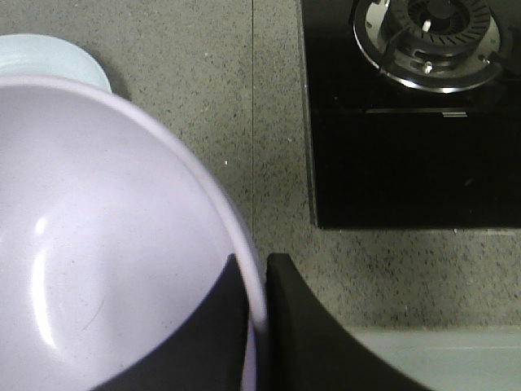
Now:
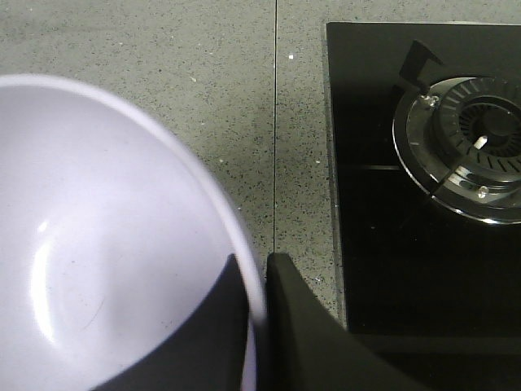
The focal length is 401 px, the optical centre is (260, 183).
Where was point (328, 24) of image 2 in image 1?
out of view
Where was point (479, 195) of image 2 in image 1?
[425, 69]
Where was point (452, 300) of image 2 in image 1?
[401, 148]
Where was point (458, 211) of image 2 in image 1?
[408, 83]
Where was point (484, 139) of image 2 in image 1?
[429, 22]
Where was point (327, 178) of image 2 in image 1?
[298, 66]
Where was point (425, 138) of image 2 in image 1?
[381, 31]
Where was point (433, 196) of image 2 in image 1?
[387, 73]
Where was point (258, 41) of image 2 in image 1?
out of view
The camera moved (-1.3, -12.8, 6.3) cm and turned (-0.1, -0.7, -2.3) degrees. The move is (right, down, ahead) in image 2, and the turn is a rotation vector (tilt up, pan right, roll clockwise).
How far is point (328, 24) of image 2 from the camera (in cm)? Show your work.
Match in image 1: out of view, so can't triangulate
Depth ≈ 49.4 cm
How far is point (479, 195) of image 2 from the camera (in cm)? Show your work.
Match in image 1: (425, 69)
Lens distortion: small
Corrected for the turn = (425, 69) rotated by (0.1, 0.7, 2.3) degrees = (435, 75)
Parallax in y = 75 - 195 = -120 px
Pixels from centre = 75 - 183 = -108 px
Depth = (focal length · move down - pixels from centre · move ahead) / parallax = (401 · (-12.8) - (-108) · 6.3) / (-120) = (-5132.8 - (-680.4)) / (-120) = -4452.4 / (-120) = 37.1 cm
